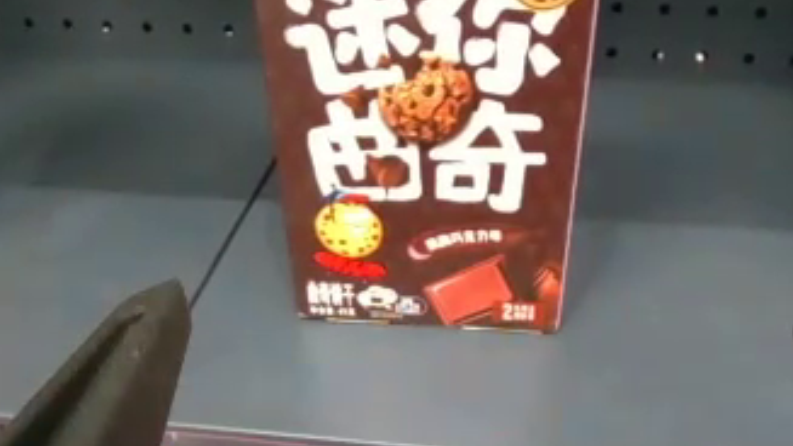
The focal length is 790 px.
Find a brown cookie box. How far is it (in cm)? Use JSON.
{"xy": [425, 105], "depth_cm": 23.7}
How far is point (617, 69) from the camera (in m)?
0.473
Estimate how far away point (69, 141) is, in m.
0.393
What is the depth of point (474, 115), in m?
0.236
